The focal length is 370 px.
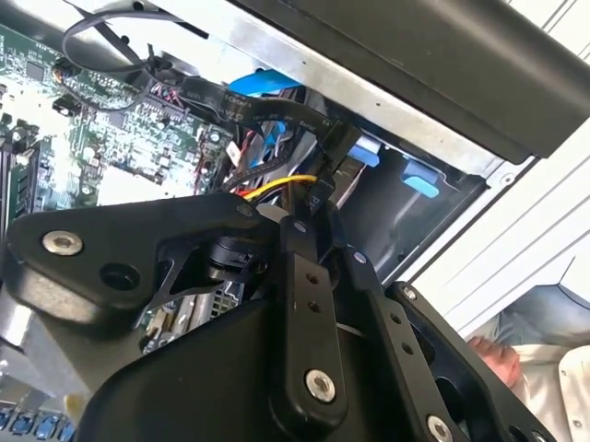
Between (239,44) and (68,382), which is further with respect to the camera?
(239,44)

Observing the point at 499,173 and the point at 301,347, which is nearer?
the point at 301,347

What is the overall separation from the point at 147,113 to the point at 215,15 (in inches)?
7.65

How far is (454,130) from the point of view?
5.13 inches

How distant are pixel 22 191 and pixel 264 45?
292 millimetres

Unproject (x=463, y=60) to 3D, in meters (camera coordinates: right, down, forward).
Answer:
(0.054, -0.051, 0.114)

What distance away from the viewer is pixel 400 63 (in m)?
0.114

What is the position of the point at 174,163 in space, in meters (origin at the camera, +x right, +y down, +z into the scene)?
(-0.100, -0.047, 0.303)

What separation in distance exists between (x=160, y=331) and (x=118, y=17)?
31.9cm

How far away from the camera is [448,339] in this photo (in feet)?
0.330

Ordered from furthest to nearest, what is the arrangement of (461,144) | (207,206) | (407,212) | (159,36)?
(407,212) → (159,36) → (461,144) → (207,206)

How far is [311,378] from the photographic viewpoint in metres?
0.065

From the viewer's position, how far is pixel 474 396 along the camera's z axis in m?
0.088

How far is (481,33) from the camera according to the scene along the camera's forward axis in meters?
0.112

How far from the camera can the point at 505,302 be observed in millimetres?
458

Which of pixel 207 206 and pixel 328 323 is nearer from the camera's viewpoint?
pixel 328 323

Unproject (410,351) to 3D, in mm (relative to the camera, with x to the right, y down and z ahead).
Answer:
(27, 30, 84)

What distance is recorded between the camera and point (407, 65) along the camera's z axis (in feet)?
0.375

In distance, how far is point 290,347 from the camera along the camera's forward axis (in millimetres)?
69

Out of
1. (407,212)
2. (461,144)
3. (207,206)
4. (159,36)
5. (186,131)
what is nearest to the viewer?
(207,206)

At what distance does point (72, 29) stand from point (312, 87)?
5.14 inches

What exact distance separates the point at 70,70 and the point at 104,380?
0.843ft

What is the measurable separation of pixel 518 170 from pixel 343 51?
0.274 ft
